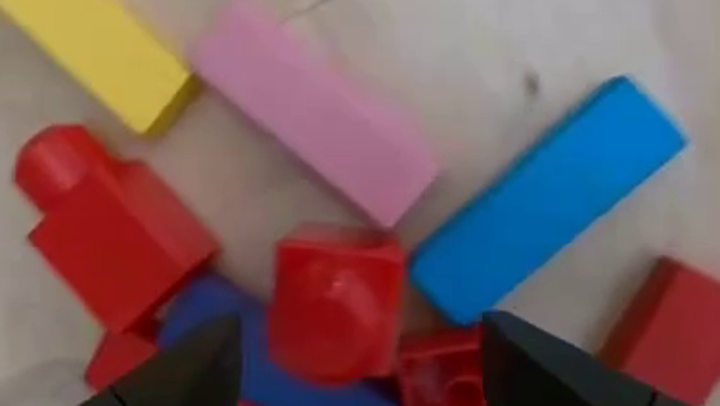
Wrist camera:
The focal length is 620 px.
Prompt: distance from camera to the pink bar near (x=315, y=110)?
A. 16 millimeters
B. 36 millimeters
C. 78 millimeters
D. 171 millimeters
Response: D

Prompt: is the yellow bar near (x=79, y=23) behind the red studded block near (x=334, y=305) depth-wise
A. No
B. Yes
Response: B

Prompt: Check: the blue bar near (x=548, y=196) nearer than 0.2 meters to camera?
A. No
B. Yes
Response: B

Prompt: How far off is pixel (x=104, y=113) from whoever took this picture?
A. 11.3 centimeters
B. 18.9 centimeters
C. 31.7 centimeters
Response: B

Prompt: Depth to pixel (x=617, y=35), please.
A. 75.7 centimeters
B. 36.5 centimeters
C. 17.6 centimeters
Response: C

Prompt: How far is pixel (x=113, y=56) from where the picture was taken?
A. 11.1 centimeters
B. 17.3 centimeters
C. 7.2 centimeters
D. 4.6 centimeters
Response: B

